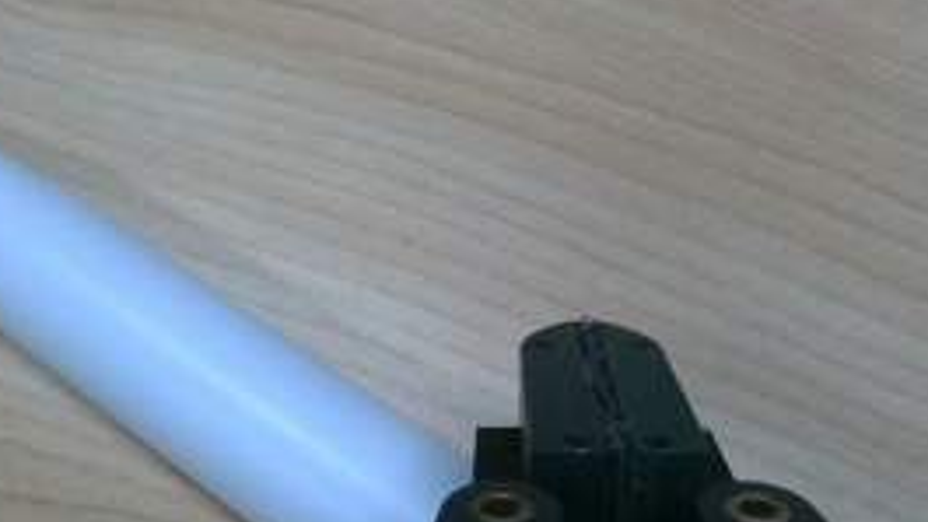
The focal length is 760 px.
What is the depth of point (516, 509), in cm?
7.3
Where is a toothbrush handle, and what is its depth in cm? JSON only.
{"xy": [148, 366], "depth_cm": 12.1}
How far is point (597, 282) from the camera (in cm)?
13.9
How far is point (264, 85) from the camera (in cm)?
15.5
